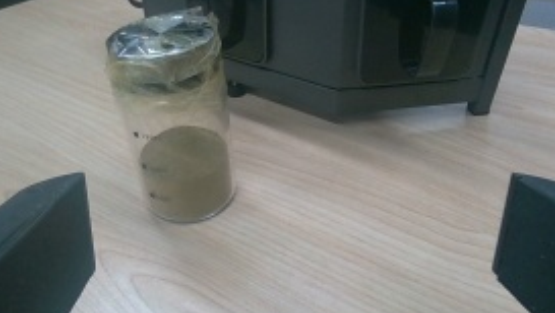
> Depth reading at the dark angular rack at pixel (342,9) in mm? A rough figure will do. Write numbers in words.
Two hundred seventy-five millimetres.
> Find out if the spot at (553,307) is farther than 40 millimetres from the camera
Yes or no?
Yes.
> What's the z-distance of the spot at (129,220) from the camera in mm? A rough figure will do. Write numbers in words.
Two hundred fifty-five millimetres.
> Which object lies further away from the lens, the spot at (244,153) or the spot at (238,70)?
The spot at (238,70).
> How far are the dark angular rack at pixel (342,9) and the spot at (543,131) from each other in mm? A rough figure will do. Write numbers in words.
One hundred sixty-seven millimetres.
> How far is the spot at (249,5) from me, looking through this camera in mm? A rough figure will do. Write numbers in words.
Three hundred fourteen millimetres.
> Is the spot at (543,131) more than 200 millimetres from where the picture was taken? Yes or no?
Yes.
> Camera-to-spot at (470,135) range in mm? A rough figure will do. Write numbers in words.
Three hundred sixteen millimetres.
